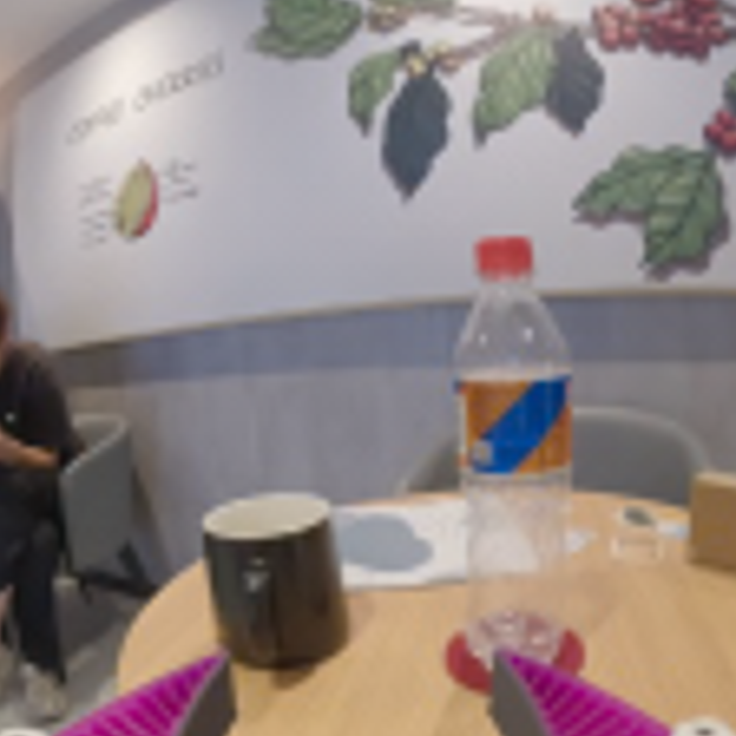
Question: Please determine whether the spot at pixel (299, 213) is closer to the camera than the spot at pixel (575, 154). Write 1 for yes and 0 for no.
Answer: 0

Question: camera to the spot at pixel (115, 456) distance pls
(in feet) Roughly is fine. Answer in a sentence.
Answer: The spot at pixel (115, 456) is at a depth of 6 feet.

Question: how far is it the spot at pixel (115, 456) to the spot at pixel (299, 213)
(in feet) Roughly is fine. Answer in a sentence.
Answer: A string stretched from the spot at pixel (115, 456) to the spot at pixel (299, 213) would measure 3 feet.

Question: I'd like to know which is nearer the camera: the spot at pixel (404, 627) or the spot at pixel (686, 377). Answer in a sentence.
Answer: Comparing how far the spot at pixel (404, 627) and the spot at pixel (686, 377) are from the camera, the nearer is the spot at pixel (404, 627).

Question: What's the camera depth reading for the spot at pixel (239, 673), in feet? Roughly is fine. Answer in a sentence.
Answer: The spot at pixel (239, 673) has a depth from the camera of 1 foot.

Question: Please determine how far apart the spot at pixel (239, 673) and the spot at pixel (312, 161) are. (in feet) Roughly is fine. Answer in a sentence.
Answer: A straight line from the spot at pixel (239, 673) to the spot at pixel (312, 161) would be 5 feet long.

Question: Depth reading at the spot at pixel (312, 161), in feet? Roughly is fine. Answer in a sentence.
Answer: From the lens, the spot at pixel (312, 161) is about 5 feet away.

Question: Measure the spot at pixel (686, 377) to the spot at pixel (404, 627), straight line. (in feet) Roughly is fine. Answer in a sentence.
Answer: From the spot at pixel (686, 377) to the spot at pixel (404, 627) it is 4 feet.

